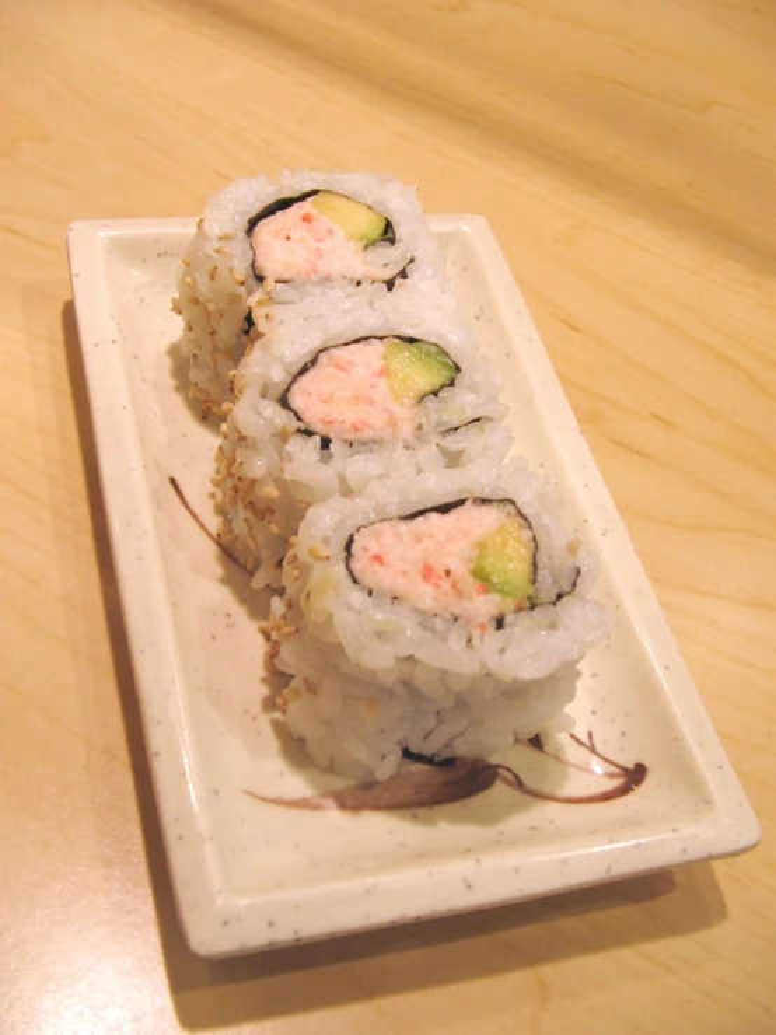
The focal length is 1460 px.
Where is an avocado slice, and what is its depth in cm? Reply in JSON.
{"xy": [507, 560], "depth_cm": 25.1}
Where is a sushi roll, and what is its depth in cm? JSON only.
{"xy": [433, 616], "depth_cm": 24.4}
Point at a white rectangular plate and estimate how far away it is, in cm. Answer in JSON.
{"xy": [227, 692], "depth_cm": 25.7}
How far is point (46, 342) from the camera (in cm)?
31.5
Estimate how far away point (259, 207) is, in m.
0.305
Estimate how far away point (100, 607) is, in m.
0.273
